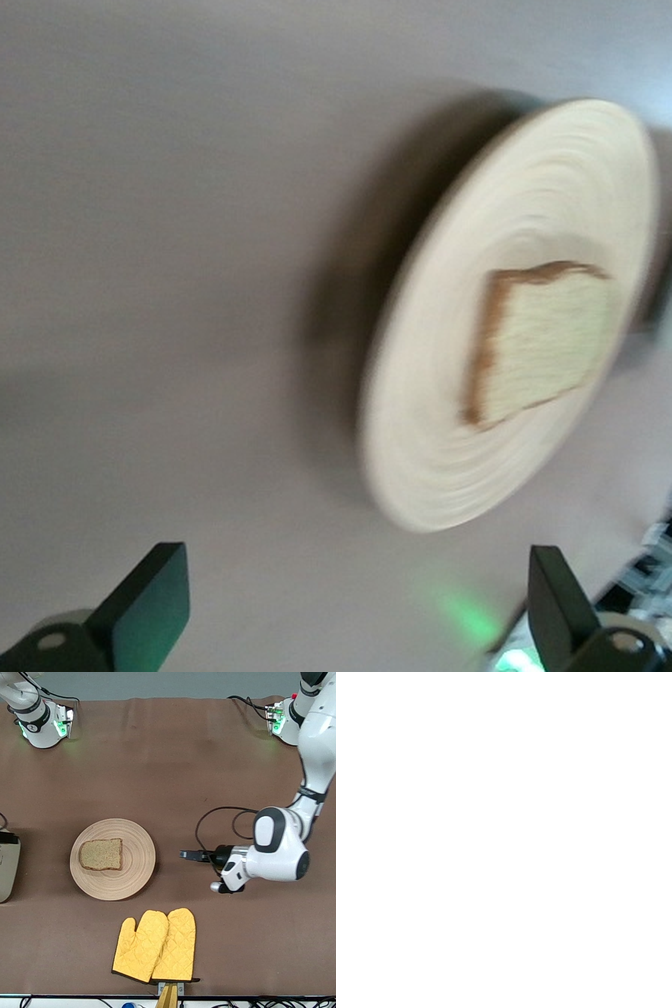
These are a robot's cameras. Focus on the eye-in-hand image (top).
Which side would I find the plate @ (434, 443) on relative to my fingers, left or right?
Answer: right
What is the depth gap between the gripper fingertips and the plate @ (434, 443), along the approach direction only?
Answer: 0.23 m
